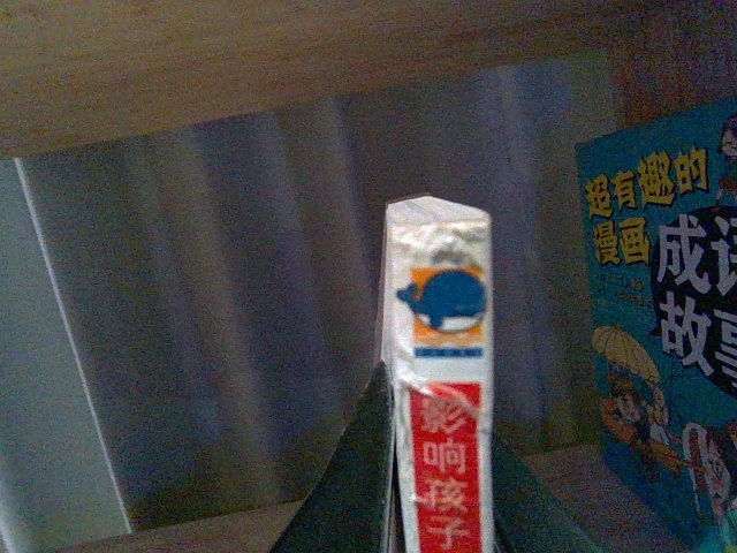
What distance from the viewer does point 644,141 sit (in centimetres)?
26.0

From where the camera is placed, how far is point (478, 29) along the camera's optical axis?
0.252 m

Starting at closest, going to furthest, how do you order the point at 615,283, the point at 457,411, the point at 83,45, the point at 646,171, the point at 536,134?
1. the point at 457,411
2. the point at 83,45
3. the point at 646,171
4. the point at 615,283
5. the point at 536,134

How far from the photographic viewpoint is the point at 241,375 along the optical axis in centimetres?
50.7

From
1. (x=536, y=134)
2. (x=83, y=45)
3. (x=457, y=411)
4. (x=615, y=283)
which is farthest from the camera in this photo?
(x=536, y=134)

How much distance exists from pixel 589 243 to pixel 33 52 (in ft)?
1.157

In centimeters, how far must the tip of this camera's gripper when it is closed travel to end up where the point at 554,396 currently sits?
43.7

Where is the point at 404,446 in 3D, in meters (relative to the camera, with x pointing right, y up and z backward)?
(0.005, -0.024, -0.066)

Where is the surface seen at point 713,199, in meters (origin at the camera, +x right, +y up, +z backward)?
(0.164, 0.040, -0.217)

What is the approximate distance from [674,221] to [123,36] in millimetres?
284

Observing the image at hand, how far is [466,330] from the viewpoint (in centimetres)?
6.5

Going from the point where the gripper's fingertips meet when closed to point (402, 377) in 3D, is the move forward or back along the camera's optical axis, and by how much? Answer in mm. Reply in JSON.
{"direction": "back", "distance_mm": 35}

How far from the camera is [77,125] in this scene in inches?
11.82

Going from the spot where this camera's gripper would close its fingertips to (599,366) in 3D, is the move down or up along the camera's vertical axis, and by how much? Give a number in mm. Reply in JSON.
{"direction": "down", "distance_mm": 45}

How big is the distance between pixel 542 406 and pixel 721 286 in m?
0.298

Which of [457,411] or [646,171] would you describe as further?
[646,171]

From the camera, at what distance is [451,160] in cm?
45.8

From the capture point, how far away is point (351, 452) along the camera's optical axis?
0.075m

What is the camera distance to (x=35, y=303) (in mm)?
467

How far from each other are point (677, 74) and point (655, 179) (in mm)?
81

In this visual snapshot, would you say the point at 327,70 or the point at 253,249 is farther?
the point at 253,249

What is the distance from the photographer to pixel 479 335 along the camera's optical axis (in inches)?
2.55

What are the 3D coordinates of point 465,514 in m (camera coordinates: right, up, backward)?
(0.014, -0.032, -0.064)

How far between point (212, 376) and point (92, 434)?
0.460 feet

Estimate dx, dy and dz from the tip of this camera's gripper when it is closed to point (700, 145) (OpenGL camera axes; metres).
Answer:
(0.151, 0.087, -0.118)

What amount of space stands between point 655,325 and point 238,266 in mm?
379
